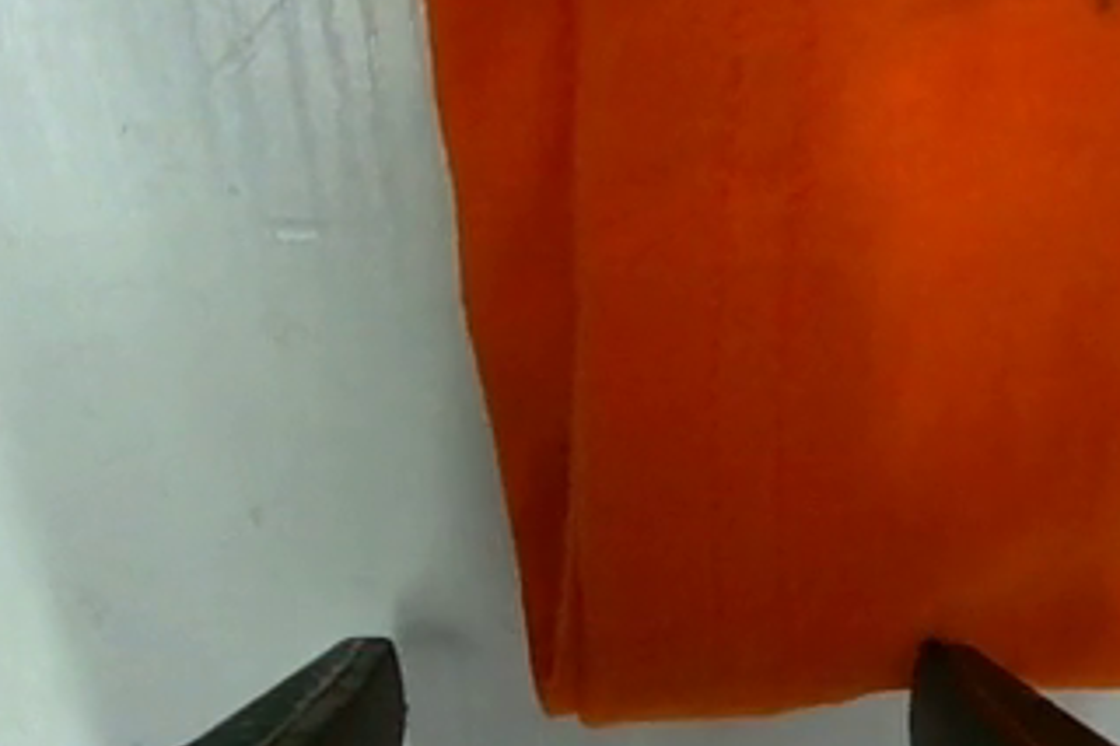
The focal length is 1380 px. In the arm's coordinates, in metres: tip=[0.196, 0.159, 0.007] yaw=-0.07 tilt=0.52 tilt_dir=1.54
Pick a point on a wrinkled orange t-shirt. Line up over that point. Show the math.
Wrinkled orange t-shirt: pixel (1118, 141)
Where the gripper would land: (649, 670)
Error right in the picture ≈ 0.045 m
Error up in the picture ≈ 0.055 m
Picture right, in the arm's axes = (cos(yaw), sin(yaw)) = (cos(-0.07), sin(-0.07)) = (0.998, -0.070)
Picture up, in the arm's axes = (-sin(yaw), cos(yaw)) = (0.070, 0.998)
Move = error right × picture right + error up × picture up = 0.045 × (0.998, -0.070) + 0.055 × (0.070, 0.998) = (0.049, 0.052) m
Target = tip + move = (0.196, 0.159) + (0.049, 0.052) = (0.245, 0.211) m
Distance to move = √(0.049² + 0.052²) = 0.071 m
Lined up already (within 0.02 m)? 0.071 ≥ 0.02, so no
